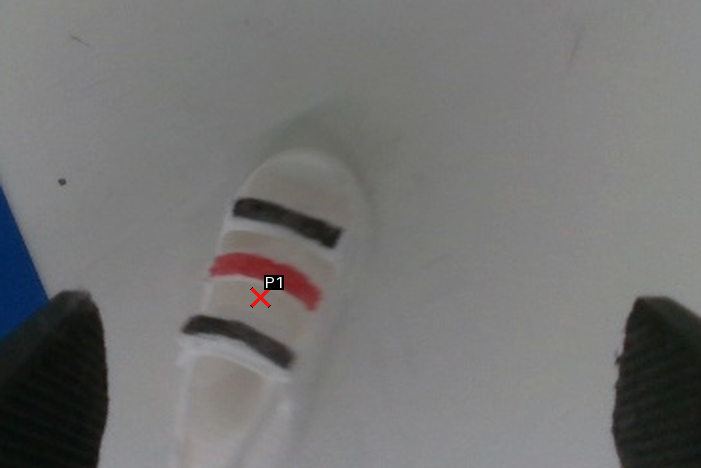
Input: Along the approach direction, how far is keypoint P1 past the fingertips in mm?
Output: Estimated 143 millimetres.
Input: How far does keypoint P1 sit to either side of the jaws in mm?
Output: Maybe 24 millimetres to the left.
